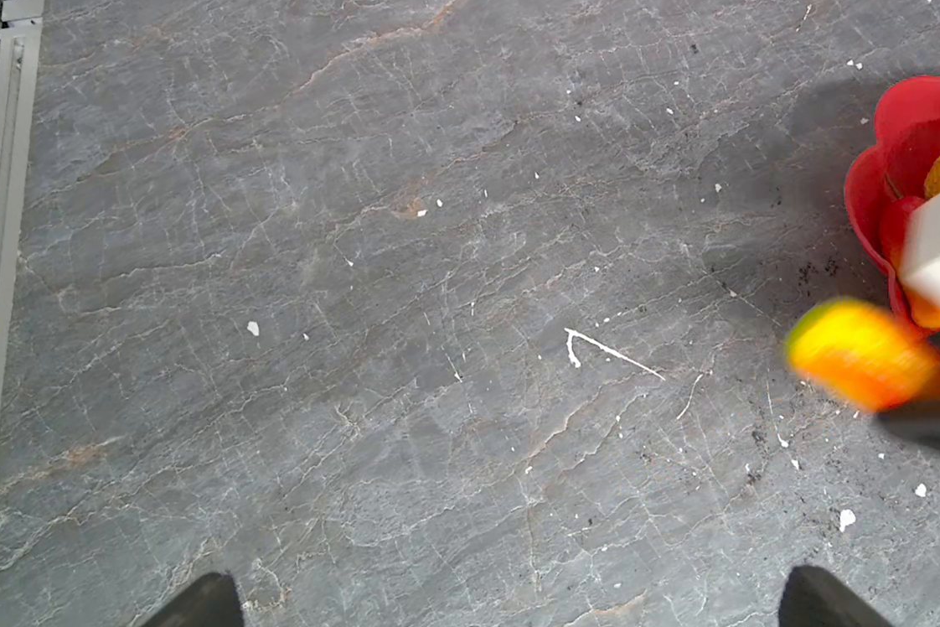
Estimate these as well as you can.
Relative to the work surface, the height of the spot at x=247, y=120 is 0.0cm.
